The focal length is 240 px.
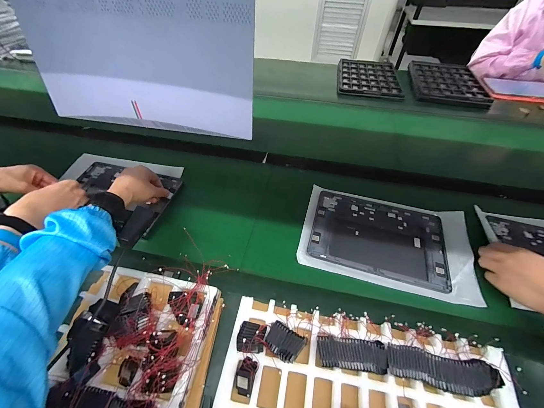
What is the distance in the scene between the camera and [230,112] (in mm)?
511

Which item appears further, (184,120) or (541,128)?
(541,128)

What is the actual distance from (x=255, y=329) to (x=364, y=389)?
159 millimetres

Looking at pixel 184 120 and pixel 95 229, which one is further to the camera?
pixel 184 120

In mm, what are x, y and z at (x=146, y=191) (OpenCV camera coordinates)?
(-240, -24, 455)

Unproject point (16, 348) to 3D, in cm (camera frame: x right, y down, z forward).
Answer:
(-22.6, 12.8, 21.0)

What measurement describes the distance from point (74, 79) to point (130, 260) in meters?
0.399

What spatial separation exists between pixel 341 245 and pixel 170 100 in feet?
1.520

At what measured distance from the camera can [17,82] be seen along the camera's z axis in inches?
43.17

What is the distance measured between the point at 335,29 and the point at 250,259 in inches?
93.41

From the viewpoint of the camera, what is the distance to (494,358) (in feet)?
1.006

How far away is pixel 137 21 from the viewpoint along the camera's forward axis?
41.0 cm

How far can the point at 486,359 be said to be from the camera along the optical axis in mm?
312

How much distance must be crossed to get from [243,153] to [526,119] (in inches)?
36.56

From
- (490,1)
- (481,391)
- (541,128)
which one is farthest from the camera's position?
(490,1)

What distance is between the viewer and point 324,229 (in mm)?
487

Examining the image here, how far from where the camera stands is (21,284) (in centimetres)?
23.9

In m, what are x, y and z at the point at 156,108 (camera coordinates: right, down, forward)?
(-0.247, -0.204, 0.509)

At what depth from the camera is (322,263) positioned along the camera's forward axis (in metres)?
0.439

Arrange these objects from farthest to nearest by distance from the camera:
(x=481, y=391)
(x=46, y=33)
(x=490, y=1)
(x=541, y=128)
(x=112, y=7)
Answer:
(x=490, y=1) → (x=541, y=128) → (x=46, y=33) → (x=112, y=7) → (x=481, y=391)

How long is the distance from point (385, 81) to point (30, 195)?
106.5cm

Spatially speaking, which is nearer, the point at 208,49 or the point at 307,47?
the point at 208,49

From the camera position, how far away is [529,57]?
85.8cm
